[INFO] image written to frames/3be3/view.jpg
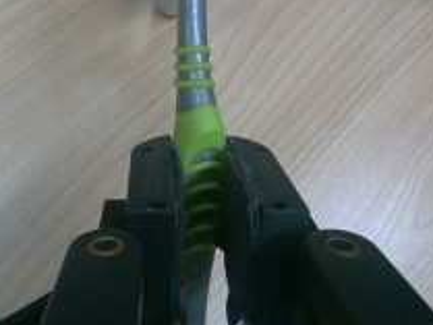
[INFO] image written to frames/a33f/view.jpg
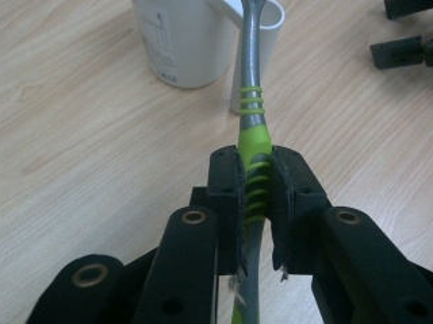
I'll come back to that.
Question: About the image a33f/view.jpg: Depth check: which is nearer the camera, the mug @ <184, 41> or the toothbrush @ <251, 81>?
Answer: The toothbrush, I think.

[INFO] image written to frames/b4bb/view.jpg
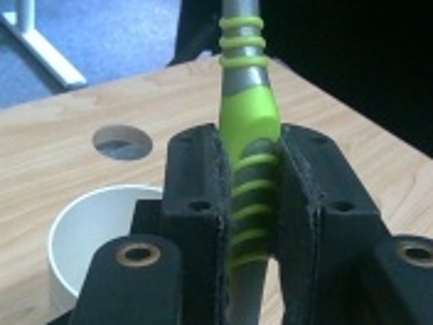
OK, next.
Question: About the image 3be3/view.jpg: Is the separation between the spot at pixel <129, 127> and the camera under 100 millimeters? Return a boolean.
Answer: false

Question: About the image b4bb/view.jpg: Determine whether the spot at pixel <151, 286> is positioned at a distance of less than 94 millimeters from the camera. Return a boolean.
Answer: true

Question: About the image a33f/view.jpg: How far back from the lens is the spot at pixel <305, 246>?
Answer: I'd say 80 millimeters.

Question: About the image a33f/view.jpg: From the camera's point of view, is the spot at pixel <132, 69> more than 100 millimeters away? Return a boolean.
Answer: true

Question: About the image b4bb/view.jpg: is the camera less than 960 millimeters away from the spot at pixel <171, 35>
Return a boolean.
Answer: false

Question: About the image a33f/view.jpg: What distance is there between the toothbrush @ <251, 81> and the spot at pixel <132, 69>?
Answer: Straight line: 184 millimeters.

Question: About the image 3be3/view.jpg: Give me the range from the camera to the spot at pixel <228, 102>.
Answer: About 218 millimeters from the camera.

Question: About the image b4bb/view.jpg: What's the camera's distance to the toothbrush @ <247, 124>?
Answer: Roughly 103 millimeters from the viewpoint.

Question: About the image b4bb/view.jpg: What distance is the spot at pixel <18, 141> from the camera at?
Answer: It's roughly 413 millimeters from the lens.

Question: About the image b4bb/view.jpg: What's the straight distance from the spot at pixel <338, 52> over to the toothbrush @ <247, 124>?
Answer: roughly 1437 millimeters

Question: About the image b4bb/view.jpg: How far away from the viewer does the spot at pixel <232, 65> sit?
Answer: Maybe 107 millimeters.

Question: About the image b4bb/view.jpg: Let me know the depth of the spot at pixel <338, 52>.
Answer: Its depth is about 1472 millimeters.

